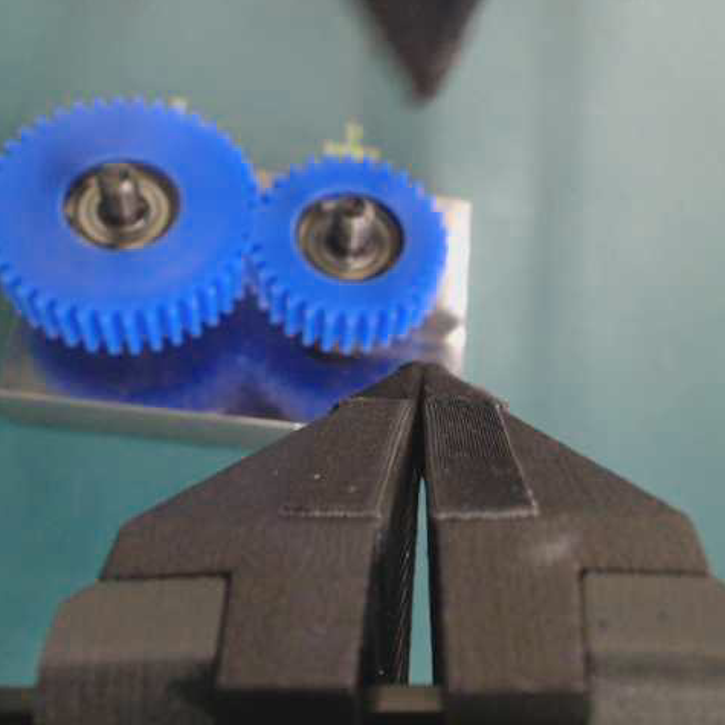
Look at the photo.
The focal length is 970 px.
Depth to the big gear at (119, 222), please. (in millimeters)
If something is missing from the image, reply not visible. 289
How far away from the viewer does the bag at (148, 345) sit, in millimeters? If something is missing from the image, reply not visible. not visible
